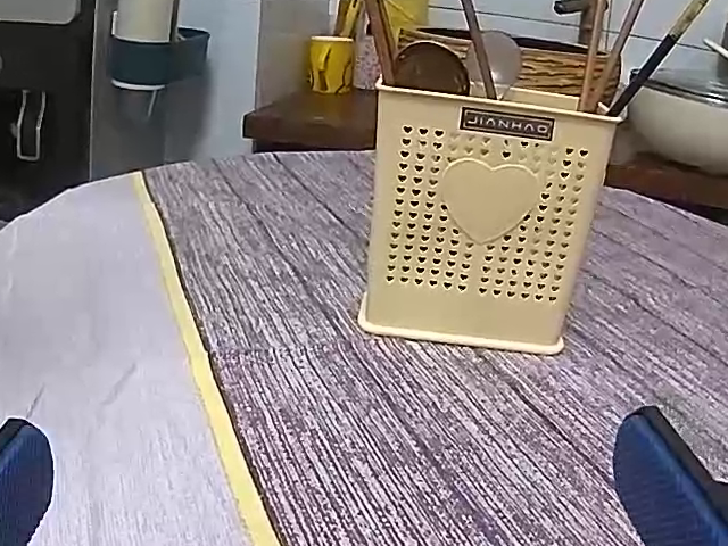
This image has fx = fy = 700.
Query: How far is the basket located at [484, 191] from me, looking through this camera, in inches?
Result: The basket located at [484, 191] lies at roughly 15 in from the camera.
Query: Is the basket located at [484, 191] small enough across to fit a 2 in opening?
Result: No.
